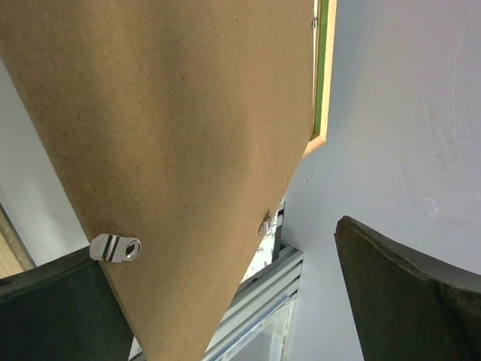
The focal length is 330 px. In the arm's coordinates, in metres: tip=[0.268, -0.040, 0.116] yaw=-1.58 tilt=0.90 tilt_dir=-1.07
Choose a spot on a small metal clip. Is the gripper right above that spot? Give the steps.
Small metal clip: at (113, 248)
Where the gripper would land: (224, 213)
Offset right in the image: about -0.061 m
Offset up in the image: about 0.024 m, after correcting for the viewing angle (in raw pixels, the point is below the landing spot)
Image right, in the arm's axes = (cos(yaw), sin(yaw)) = (cos(-1.58), sin(-1.58)) = (-0.009, -1.000)
Image up, in the arm's axes = (-sin(yaw), cos(yaw)) = (1.000, -0.009)
Move = offset right * image right + offset up * image up = -0.061 * (-0.009, -1.000) + 0.024 * (1.000, -0.009) = (0.025, 0.061) m
Goal = tip + move = (0.268, -0.040) + (0.025, 0.061) = (0.293, 0.021) m
Distance to move = sqrt(0.025^2 + 0.061^2) = 0.066 m
Lined up (within 0.02 m)? 0.066 >= 0.02, so no
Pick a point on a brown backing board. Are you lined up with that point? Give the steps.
Brown backing board: at (164, 84)
Where the gripper would land: (224, 213)
Offset right in the image: about -0.027 m
Offset up in the image: about 0.065 m
Image right, in the arm's axes = (cos(yaw), sin(yaw)) = (cos(-1.58), sin(-1.58)) = (-0.009, -1.000)
Image up, in the arm's axes = (-sin(yaw), cos(yaw)) = (1.000, -0.009)
Move = offset right * image right + offset up * image up = -0.027 * (-0.009, -1.000) + 0.065 * (1.000, -0.009) = (0.065, 0.026) m
Goal = tip + move = (0.268, -0.040) + (0.065, 0.026) = (0.333, -0.014) m
Distance to move = sqrt(0.065^2 + 0.026^2) = 0.070 m
Lined up (within 0.02 m)? 0.070 >= 0.02, so no
